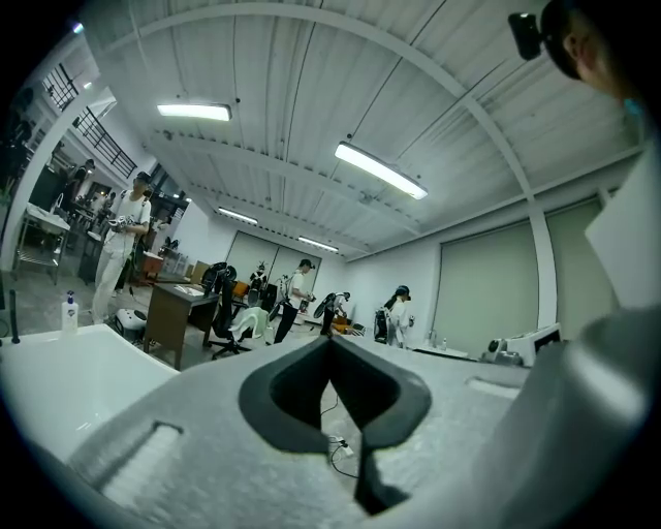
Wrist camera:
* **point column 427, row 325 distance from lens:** 2.3 m.
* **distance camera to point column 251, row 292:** 4.4 m.
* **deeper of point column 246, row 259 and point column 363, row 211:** Point column 246, row 259.
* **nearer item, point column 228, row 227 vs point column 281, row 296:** Point column 281, row 296.
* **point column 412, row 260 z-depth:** 3.0 m.
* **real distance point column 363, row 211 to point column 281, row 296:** 2.2 m.
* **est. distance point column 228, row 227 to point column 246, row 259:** 1.2 m.
